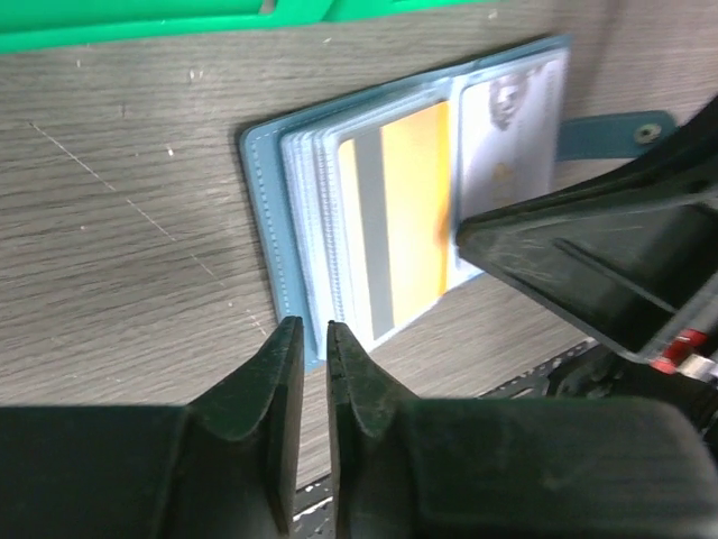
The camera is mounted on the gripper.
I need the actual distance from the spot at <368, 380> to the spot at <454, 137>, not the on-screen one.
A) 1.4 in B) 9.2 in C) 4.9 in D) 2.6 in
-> C) 4.9 in
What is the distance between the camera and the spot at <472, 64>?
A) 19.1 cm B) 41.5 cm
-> A) 19.1 cm
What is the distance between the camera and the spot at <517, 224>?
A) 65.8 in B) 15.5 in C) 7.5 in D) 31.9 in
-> C) 7.5 in
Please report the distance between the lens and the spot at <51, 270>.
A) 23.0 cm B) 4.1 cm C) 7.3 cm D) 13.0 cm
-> D) 13.0 cm
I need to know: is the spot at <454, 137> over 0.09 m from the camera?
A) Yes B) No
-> A) Yes
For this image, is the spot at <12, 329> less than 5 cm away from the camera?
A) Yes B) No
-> B) No
